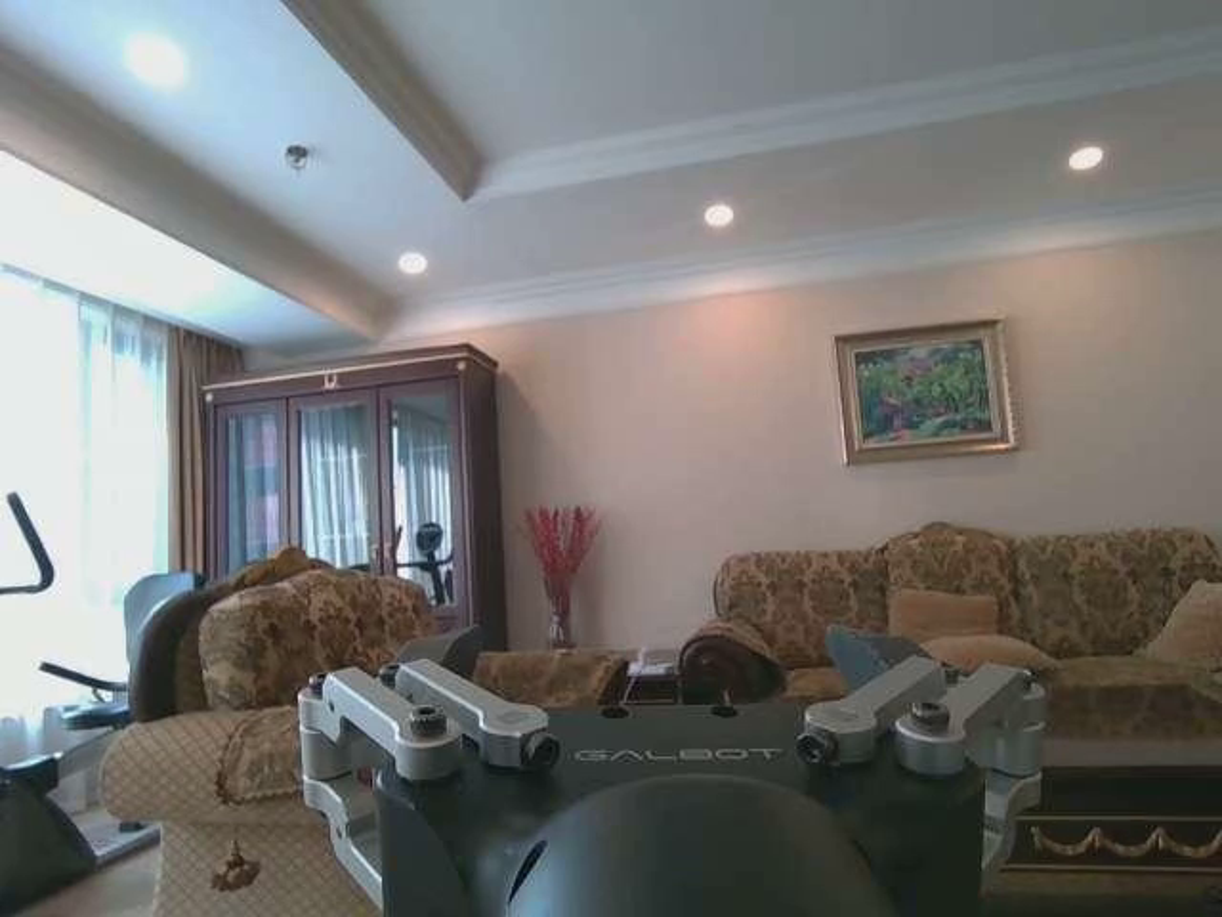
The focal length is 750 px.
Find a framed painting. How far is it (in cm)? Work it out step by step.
Pixel: (927, 392)
Endpoints: (841, 399), (1008, 384)
Size in the image = sqrt((1008 - 841)^2 + (399 - 384)^2) = 168 px
True size: about 76.7 cm
Distance = focal length * true size / size in the image = 750 * 76.7 / 168 = 342.4 cm
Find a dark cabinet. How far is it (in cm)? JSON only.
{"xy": [358, 493], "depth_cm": 377.7}
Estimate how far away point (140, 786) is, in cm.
155.7
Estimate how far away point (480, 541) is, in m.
3.691
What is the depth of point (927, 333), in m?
3.616
